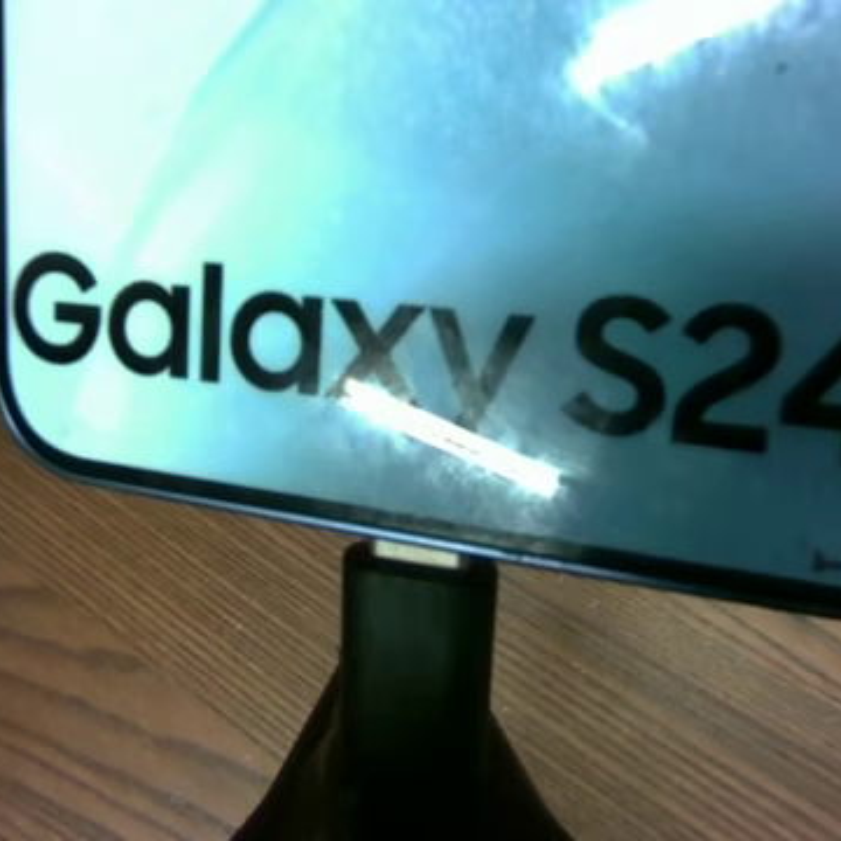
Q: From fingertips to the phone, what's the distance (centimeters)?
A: about 5.9 cm
